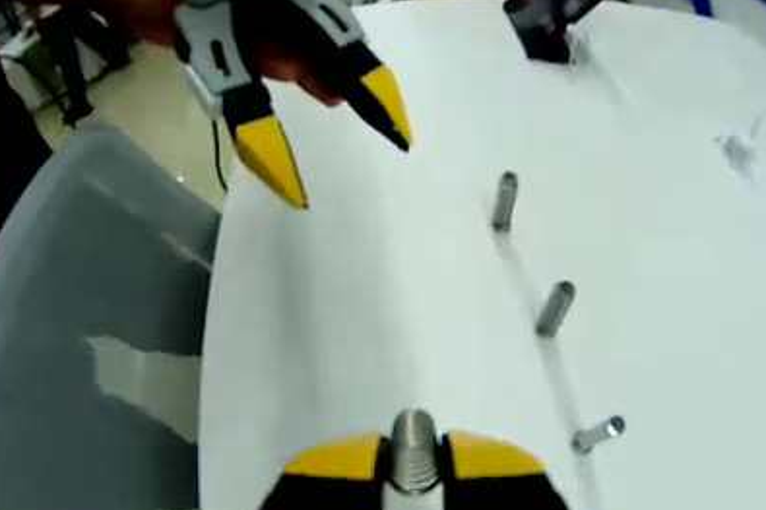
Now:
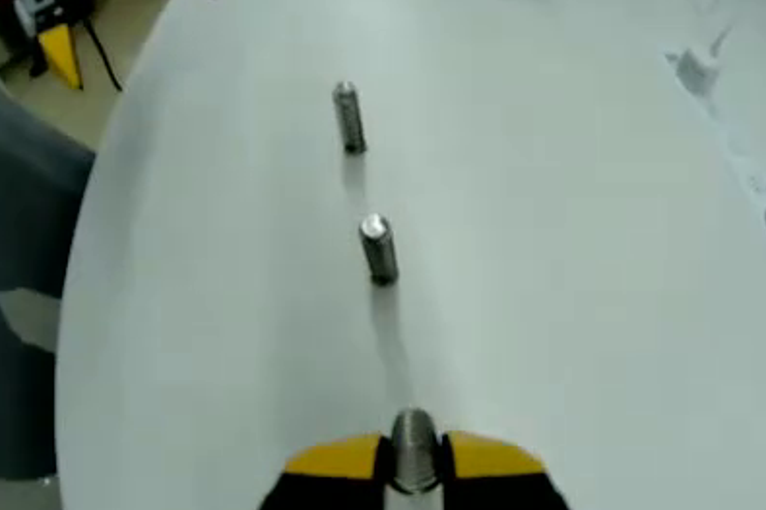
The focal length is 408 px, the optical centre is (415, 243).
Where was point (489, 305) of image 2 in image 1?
[621, 345]
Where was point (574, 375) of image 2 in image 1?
[683, 392]
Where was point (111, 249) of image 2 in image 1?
[264, 303]
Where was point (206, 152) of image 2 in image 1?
[357, 219]
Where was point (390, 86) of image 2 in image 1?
[514, 171]
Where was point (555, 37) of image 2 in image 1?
[629, 128]
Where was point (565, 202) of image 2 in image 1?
[660, 266]
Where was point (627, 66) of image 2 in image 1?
[686, 151]
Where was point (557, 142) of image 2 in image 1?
[647, 219]
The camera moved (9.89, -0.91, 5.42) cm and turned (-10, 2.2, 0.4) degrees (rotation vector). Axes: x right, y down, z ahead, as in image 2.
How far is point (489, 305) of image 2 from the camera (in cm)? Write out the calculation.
Match in image 1: (621, 345)
Lens distortion: too large to triangulate
Depth ≈ 22.5 cm
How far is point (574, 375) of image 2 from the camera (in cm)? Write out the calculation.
Match in image 1: (683, 392)
Lens distortion: too large to triangulate
Depth ≈ 20.6 cm
